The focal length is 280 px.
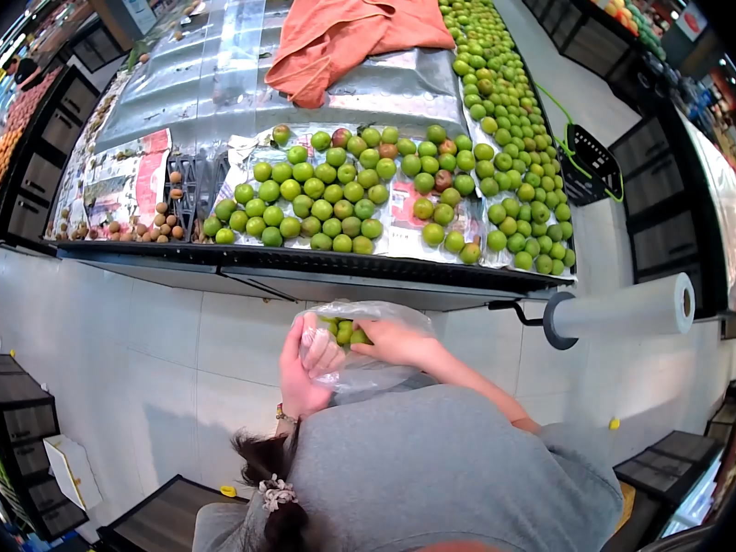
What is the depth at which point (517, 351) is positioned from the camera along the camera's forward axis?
1378 mm

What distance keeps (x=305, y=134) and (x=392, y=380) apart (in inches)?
18.77

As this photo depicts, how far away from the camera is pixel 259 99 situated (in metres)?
0.47

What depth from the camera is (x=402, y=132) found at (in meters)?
0.51

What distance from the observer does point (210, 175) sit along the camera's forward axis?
50.8cm

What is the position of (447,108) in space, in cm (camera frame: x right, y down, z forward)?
(16.5, -34.2, 49.2)

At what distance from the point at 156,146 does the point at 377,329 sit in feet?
2.15

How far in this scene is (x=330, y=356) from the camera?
11.73 inches

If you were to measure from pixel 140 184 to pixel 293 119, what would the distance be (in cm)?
39.8

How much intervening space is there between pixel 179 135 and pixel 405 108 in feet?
1.70

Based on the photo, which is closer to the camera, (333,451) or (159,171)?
(333,451)

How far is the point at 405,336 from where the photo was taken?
0.40 metres

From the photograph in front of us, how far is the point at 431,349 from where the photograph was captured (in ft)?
1.24

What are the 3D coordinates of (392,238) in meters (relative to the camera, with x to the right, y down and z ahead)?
(0.042, -0.064, 0.477)

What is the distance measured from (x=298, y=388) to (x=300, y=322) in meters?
0.07

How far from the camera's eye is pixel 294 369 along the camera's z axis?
0.29 meters

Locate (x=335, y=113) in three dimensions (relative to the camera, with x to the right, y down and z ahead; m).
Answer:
(-0.061, -0.316, 0.486)

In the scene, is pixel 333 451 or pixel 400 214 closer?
pixel 333 451

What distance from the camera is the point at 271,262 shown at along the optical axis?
1.888ft

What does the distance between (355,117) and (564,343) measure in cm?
61.2
